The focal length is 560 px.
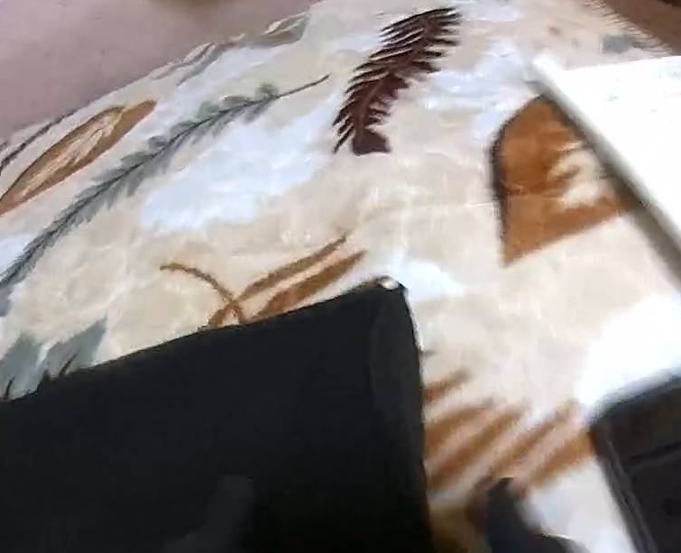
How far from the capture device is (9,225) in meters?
0.362

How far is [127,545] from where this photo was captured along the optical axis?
0.446 feet

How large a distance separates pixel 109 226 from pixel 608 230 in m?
0.256

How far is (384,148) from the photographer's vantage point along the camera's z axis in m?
0.263

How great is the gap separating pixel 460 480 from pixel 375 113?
0.206m

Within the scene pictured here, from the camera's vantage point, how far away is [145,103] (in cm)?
43.8

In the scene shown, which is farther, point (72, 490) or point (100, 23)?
point (100, 23)

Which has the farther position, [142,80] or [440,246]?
[142,80]

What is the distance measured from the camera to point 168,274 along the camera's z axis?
244mm

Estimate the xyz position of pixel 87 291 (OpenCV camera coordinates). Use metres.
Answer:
(-0.127, 0.005, 0.260)

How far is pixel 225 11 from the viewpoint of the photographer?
1.692 ft

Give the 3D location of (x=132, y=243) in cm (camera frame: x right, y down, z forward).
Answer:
(-10.8, -1.9, 27.5)

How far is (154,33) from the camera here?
0.528 m

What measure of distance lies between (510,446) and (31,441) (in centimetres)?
17.1

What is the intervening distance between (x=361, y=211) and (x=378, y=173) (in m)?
0.025

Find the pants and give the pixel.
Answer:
(173, 447)

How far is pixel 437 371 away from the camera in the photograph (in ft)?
0.562
